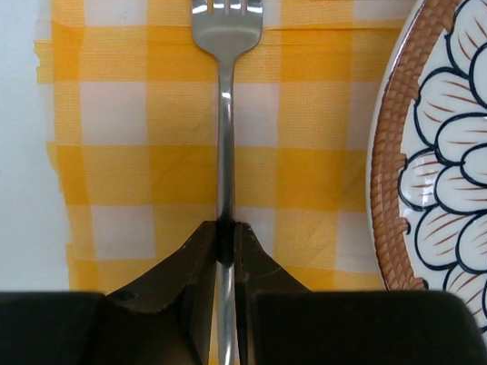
Is the plate at pixel <471, 148> on the gripper's right or left side?

Right.

gap between jaw tips and the silver fork at pixel <225, 103>?

5 centimeters.

